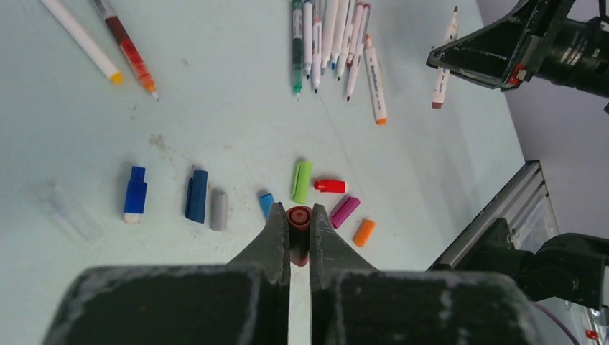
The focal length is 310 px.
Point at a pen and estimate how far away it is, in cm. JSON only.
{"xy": [142, 79], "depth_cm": 22.9}
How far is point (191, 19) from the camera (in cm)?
26.1
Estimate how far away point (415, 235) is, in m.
0.397
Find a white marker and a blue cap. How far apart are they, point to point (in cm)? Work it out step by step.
White marker: pixel (377, 93), depth: about 36.9 cm
Blue cap: pixel (197, 182), depth: about 24.3 cm
Offset in the image plane: about 19.9 cm
Depth offset = 36.9 - 24.3 = 12.6 cm
Straight-line distance = sqrt(offset in the image plane^2 + depth offset^2) = sqrt(19.9^2 + 12.6^2) = 23.6 cm
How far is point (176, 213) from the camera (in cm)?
24.0
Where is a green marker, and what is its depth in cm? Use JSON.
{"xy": [296, 47], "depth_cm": 31.1}
